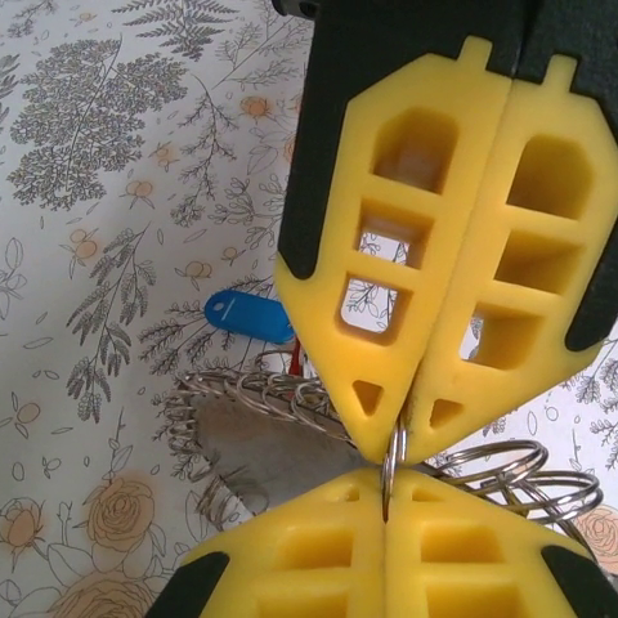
(1) From the camera, how far is the blue key @ 247,314? Measure in mm. Answer in JSON.
Solution: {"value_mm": 247}
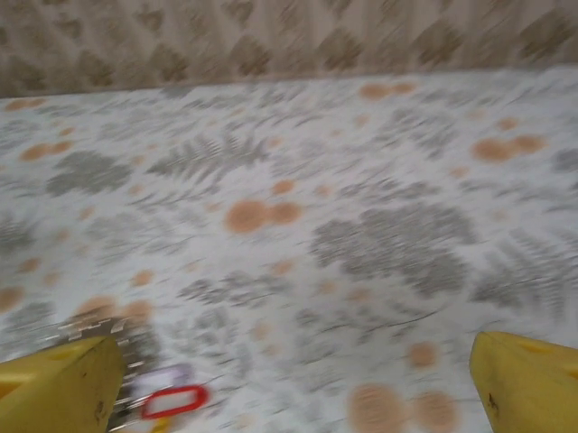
(2) From the camera, how far is the red key @ 172,401? Measure in mm. Answer in JSON.
Solution: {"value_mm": 266}
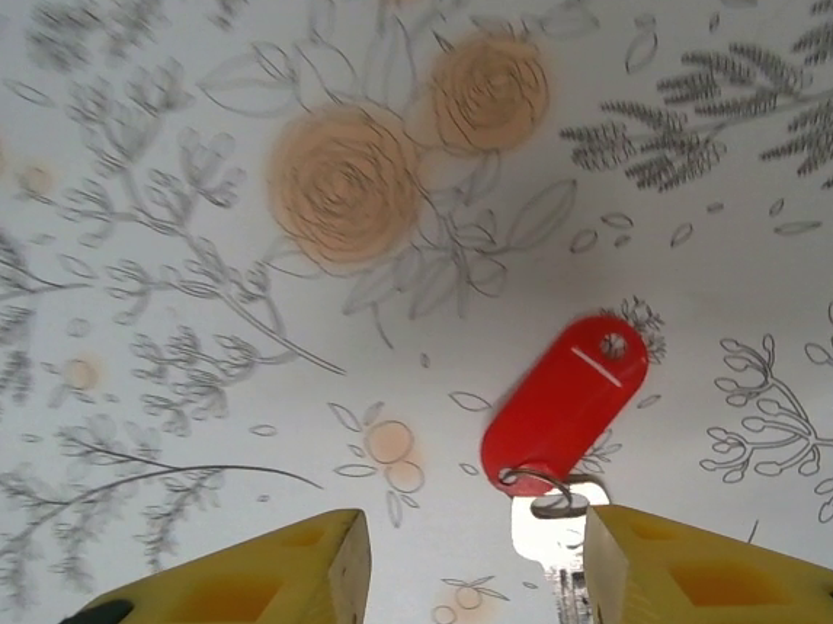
(3) From the camera, how far is the red-headed key @ 566,400? Measure in mm. Answer in JSON.
Solution: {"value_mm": 133}
